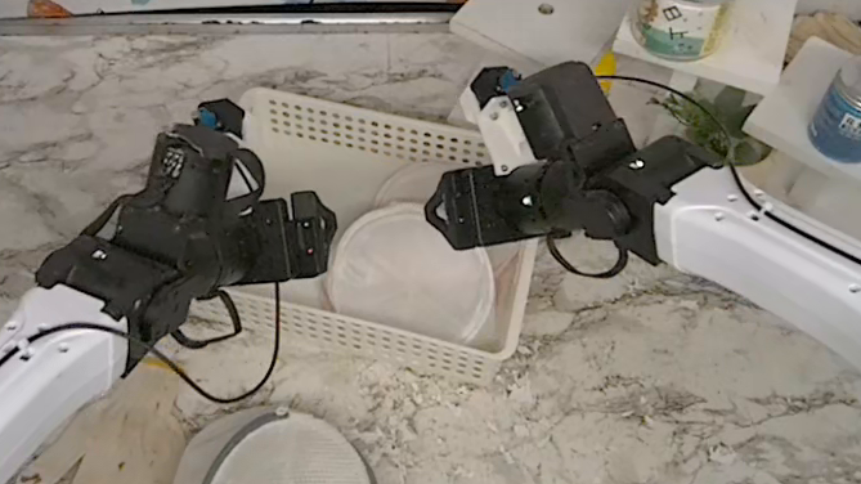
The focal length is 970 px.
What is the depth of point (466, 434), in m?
0.905
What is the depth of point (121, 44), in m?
1.226
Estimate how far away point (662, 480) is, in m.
0.879
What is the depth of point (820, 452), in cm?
89.3
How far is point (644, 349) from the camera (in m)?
0.962
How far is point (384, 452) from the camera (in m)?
0.898
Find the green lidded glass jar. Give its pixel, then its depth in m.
(684, 5), 0.841 m
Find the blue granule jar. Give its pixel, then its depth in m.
(853, 115), 0.859 m
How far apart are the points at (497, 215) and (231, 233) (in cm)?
22.2
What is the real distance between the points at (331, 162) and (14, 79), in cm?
41.4
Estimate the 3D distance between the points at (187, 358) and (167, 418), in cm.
6.5
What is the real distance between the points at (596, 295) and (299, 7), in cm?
54.0
